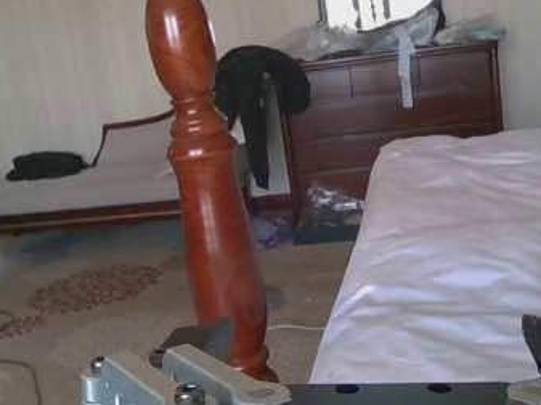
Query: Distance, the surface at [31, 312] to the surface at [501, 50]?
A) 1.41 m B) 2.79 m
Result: B
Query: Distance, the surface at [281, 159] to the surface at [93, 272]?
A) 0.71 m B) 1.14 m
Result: B
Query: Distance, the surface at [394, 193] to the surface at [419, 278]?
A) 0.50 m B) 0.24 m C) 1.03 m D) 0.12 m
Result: A
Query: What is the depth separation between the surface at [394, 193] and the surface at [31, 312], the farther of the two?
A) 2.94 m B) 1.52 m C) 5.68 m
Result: B
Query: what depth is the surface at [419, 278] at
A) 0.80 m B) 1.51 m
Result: A
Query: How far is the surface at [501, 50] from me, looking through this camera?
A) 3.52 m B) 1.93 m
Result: A
